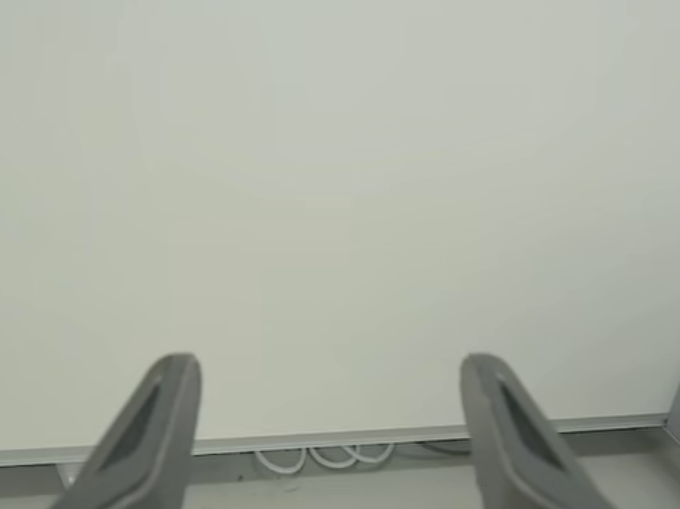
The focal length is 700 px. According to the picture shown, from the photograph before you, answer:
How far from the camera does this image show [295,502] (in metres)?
0.78

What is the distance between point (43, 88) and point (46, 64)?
0.02 m

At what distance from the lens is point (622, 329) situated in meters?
0.78

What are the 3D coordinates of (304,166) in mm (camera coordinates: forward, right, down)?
(645, -32, -79)

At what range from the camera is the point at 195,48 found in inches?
23.30

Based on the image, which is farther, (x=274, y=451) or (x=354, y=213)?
(x=274, y=451)

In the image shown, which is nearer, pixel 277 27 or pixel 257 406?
pixel 277 27

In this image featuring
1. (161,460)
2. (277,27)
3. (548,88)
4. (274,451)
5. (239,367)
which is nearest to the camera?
(161,460)

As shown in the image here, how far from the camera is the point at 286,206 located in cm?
65.7

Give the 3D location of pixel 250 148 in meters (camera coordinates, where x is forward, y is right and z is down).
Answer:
(0.631, -0.079, -0.093)

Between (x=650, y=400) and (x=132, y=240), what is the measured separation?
0.64m

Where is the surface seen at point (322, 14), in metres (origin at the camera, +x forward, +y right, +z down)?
(0.598, -0.014, -0.197)

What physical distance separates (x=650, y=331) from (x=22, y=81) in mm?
692

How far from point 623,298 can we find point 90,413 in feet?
1.94

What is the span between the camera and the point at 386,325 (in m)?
0.73

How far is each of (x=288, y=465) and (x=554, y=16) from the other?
570mm

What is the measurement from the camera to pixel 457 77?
63.6 cm

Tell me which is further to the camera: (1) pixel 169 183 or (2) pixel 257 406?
(2) pixel 257 406

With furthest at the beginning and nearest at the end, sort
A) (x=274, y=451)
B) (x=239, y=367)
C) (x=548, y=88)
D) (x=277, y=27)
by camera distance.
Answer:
(x=274, y=451) → (x=239, y=367) → (x=548, y=88) → (x=277, y=27)

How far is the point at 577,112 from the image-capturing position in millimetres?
668

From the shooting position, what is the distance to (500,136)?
2.184 feet

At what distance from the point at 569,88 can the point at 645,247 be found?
8.03 inches

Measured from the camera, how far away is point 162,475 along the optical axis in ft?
0.28
